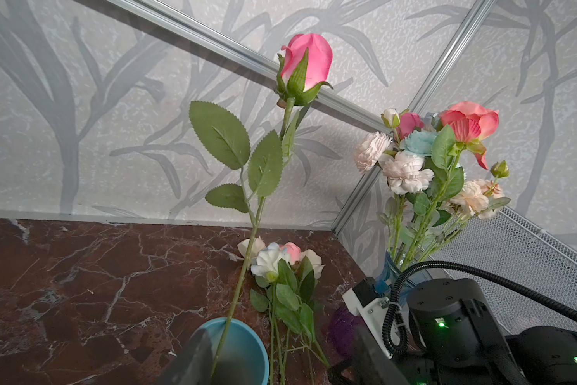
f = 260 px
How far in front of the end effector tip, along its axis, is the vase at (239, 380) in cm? about 8.6 centimeters
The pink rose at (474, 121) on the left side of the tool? nope
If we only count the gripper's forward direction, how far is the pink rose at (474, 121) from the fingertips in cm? about 32.2 centimeters
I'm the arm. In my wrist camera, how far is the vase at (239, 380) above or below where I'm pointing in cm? 16.9 centimeters down
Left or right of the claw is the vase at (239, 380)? left
